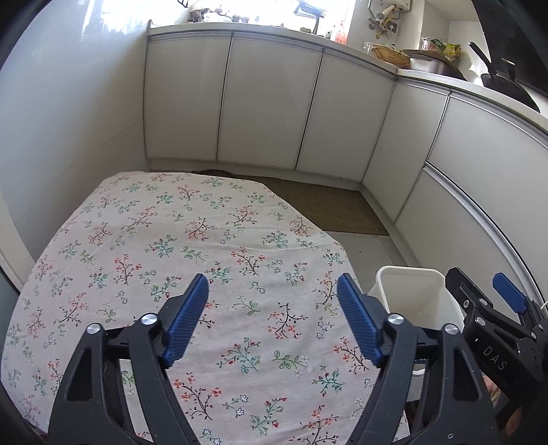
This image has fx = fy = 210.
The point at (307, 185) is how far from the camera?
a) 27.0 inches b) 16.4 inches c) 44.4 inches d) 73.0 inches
c) 44.4 inches
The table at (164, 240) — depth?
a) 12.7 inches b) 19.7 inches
a) 12.7 inches
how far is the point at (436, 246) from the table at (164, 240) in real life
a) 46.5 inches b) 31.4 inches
b) 31.4 inches
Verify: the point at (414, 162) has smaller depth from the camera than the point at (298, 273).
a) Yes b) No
b) No
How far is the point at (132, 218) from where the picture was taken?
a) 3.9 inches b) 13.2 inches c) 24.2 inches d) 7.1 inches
b) 13.2 inches
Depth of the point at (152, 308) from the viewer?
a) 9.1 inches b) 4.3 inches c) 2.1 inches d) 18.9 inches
a) 9.1 inches
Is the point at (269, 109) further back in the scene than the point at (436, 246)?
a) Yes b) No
a) Yes
